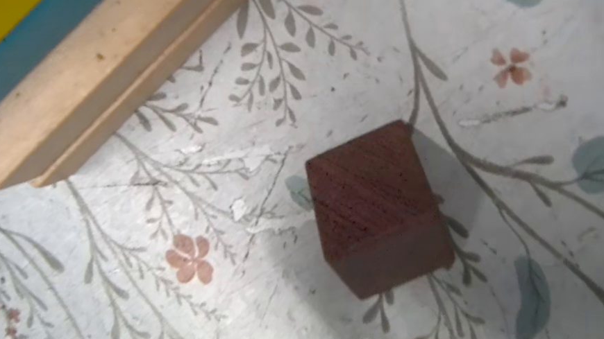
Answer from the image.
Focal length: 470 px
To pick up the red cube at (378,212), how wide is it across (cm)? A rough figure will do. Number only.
3

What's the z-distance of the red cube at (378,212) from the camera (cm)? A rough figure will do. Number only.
11

